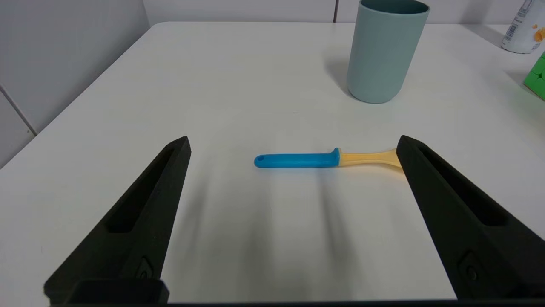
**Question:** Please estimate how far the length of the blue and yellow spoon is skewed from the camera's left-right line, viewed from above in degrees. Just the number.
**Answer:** 3

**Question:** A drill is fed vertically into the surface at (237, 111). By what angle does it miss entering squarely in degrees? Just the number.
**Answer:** 0

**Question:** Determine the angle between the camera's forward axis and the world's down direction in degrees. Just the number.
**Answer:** 49

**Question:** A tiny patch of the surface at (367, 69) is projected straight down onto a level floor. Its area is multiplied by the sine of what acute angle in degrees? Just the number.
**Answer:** 4

